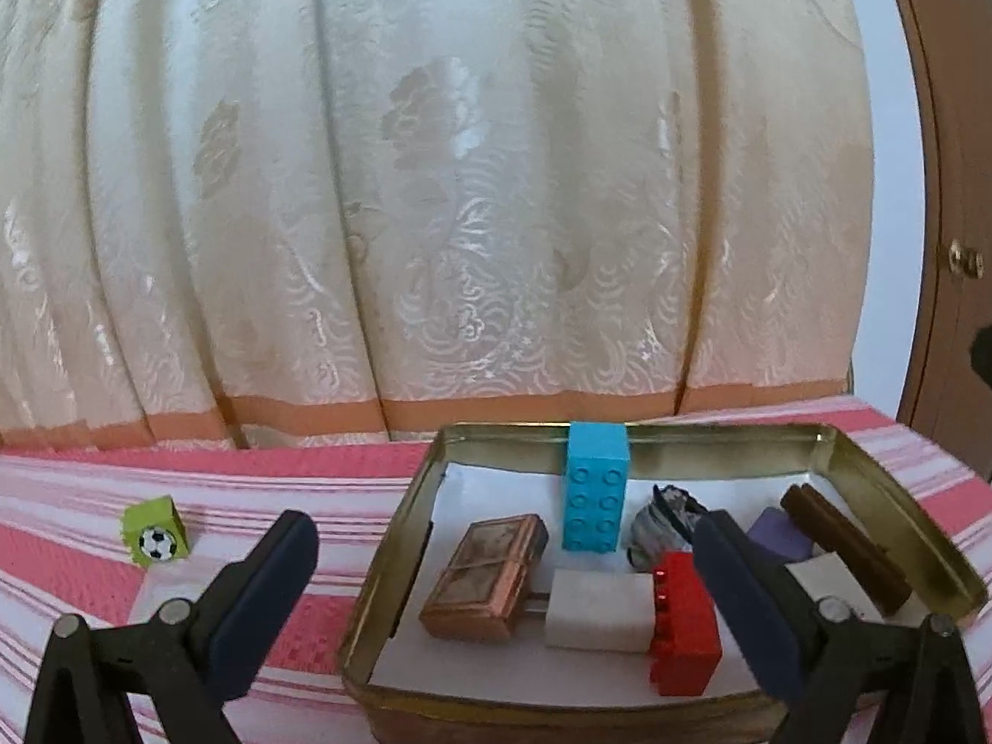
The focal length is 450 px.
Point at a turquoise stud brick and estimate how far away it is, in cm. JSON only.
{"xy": [596, 448], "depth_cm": 22.5}
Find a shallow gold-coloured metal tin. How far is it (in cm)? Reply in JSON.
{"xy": [457, 728], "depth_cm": 11.5}
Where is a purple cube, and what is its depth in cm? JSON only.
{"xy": [773, 532], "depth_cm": 20.8}
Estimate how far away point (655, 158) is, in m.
0.31
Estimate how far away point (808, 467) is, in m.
0.28
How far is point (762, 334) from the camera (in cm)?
38.8
